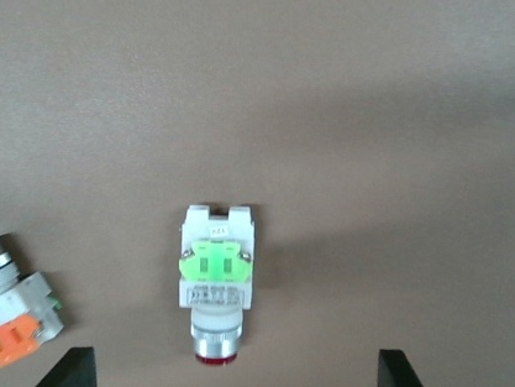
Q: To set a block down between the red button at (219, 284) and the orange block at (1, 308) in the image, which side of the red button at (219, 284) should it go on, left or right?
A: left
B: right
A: A
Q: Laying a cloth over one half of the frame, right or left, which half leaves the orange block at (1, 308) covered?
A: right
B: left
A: B
